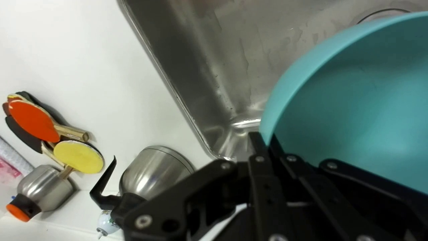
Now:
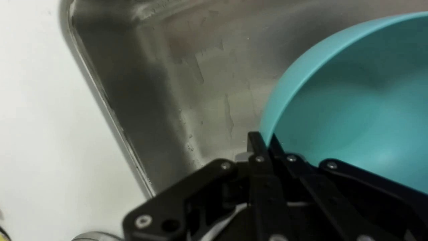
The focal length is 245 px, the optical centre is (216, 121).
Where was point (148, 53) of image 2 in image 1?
[176, 9]
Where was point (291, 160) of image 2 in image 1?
on the gripper
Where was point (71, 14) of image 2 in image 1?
out of view
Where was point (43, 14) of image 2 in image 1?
out of view
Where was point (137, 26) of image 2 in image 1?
out of view
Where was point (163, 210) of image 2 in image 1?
on the gripper
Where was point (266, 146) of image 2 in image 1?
on the gripper
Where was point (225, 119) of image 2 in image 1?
[241, 59]
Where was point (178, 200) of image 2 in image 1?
on the gripper
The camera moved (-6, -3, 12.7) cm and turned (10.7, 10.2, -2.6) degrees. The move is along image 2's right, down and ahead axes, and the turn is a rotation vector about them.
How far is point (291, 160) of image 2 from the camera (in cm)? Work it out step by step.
Same point in image 1: it moves with the camera, so can't triangulate
Estimated depth: about 12.7 cm
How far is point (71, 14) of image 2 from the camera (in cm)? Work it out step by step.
Same point in image 1: out of view, so can't triangulate
Estimated depth: about 30.9 cm
